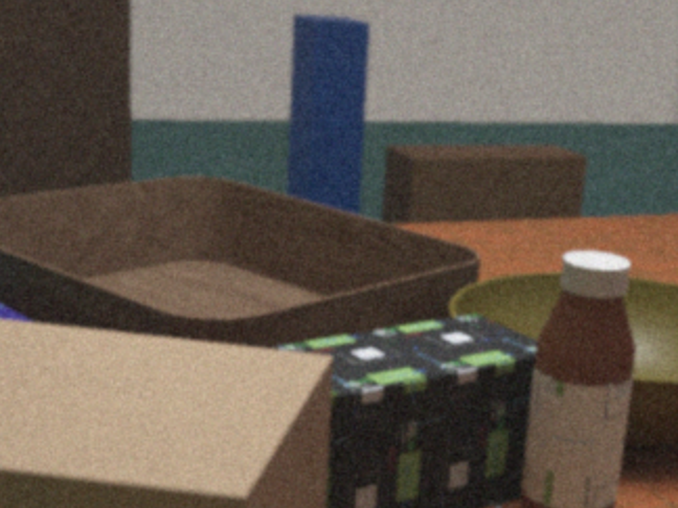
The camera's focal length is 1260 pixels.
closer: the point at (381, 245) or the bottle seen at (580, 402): the bottle seen at (580, 402)
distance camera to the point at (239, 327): 64.6 cm
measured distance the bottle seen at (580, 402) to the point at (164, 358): 18.2 cm
